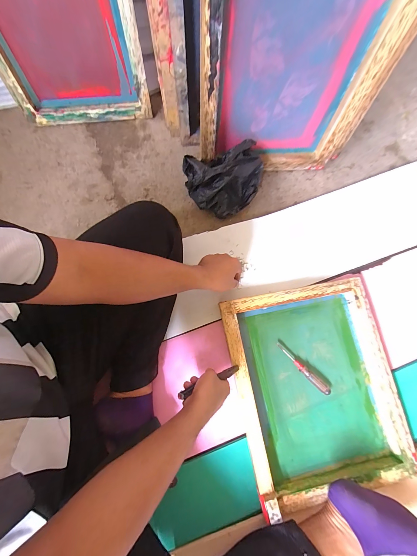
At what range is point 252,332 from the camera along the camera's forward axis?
59.5 centimetres

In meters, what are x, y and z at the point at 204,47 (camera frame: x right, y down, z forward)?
(-0.007, -0.409, 0.424)

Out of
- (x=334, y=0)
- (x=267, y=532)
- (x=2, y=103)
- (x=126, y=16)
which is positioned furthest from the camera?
(x=2, y=103)

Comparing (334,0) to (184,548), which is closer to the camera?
(334,0)

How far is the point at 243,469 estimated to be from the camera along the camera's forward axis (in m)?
0.519

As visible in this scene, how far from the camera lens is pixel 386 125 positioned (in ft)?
2.442

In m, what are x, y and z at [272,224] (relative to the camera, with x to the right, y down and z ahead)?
(0.180, -0.150, 0.667)

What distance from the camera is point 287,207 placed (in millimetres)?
677

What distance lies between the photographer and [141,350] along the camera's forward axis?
52.7 centimetres

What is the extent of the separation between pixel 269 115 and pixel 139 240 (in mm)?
437

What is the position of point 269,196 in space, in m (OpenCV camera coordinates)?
(0.179, -0.239, 0.696)

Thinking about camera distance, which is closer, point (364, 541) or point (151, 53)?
point (364, 541)

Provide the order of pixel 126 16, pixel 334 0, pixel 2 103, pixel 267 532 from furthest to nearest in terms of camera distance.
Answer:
pixel 2 103 > pixel 126 16 > pixel 267 532 > pixel 334 0

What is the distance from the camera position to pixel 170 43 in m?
0.491

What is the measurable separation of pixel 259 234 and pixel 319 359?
1.192 ft

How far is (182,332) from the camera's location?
1.937ft

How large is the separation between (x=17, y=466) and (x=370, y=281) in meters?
0.797

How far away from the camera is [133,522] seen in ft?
0.929

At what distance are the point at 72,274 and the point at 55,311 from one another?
18.3cm

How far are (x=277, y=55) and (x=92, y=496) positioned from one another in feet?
2.607

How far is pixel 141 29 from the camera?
0.633 meters

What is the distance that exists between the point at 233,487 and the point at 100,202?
0.789 m

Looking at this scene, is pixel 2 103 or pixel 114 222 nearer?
pixel 114 222
